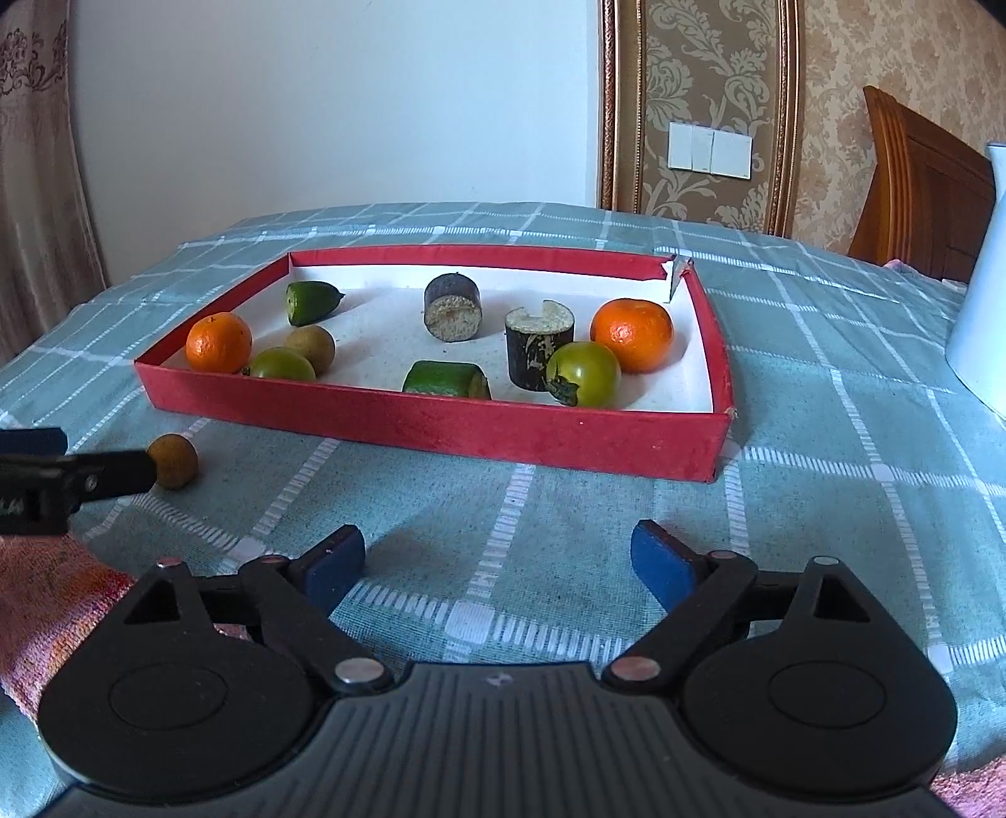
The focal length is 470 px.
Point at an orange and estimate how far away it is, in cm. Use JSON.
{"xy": [637, 330], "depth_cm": 22.9}
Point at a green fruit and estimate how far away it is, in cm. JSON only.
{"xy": [581, 373], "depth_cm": 20.2}
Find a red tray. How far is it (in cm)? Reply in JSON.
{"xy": [672, 441], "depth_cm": 16.9}
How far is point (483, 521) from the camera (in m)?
0.171
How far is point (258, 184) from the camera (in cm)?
81.3
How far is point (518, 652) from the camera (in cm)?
12.8
